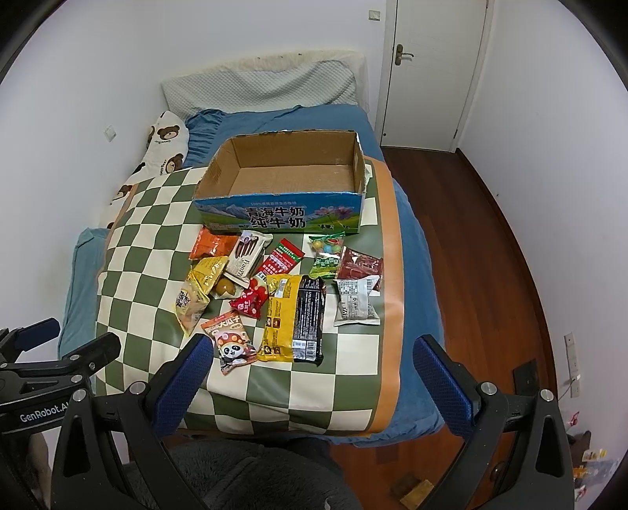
Please report how much more distance separates the camera from the grey headboard cushion located at (x=267, y=82) than from the yellow bar pack located at (x=281, y=314). Round it. -> 0.87 m.
Please report how much more distance separates the camera from the white door located at (x=428, y=71) than from the point at (x=380, y=235). Round it. -> 0.87 m.
Please report how much more distance separates the camera from the point at (x=446, y=118) than from the panda packet located at (x=232, y=341). Round it. -> 1.33 m.
